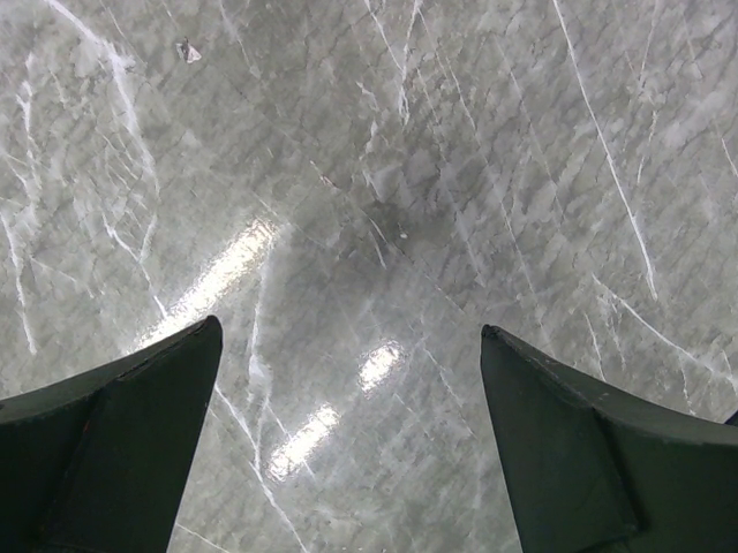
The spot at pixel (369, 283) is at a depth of twenty-eight centimetres.
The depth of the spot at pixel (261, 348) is twenty-eight centimetres.
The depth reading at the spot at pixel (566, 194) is twenty-eight centimetres.
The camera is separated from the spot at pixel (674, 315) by thirty centimetres.
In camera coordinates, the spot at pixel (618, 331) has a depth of thirty centimetres.
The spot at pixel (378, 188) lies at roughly twenty-seven centimetres from the camera.
